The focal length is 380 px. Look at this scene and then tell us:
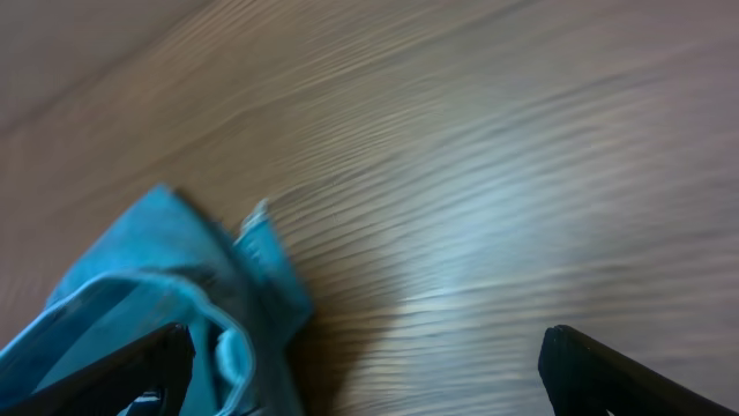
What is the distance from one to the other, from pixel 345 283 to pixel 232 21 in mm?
317

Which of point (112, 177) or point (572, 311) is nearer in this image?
point (572, 311)

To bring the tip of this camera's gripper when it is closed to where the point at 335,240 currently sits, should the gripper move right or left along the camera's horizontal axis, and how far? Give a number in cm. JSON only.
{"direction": "left", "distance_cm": 2.7}

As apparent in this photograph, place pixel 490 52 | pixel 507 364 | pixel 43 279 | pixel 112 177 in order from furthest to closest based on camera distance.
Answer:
pixel 43 279
pixel 112 177
pixel 490 52
pixel 507 364

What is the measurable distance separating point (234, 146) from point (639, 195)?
1.172ft

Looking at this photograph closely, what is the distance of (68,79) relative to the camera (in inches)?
19.90

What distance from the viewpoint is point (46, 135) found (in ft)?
1.753

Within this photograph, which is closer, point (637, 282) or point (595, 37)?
point (637, 282)

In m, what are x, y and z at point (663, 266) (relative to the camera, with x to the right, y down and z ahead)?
(0.193, 0.039, 0.241)

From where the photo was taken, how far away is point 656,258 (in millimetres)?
243

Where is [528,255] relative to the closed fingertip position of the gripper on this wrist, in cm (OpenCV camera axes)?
(11.9, 0.1, 17.8)

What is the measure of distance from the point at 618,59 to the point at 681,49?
0.119 ft

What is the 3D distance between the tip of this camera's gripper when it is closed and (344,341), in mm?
241

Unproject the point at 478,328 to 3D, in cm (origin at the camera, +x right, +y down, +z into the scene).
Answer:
(8.4, 9.2, 28.0)

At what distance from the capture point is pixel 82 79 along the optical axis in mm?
510

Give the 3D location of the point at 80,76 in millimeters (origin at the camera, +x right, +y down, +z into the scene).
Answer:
(-389, -176, 505)

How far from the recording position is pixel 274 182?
0.369m

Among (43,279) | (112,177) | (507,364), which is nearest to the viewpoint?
(507,364)

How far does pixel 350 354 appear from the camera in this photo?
31.7cm

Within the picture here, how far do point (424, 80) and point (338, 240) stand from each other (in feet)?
0.517

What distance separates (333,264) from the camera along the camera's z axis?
1.094ft

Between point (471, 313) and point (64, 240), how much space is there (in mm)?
522

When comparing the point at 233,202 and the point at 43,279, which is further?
the point at 43,279

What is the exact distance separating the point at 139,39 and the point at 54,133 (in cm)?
20.0

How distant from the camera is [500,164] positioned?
0.944 feet

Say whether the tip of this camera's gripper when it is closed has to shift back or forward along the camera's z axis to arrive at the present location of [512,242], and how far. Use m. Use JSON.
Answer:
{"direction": "forward", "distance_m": 0.183}

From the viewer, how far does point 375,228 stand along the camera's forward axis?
0.321m
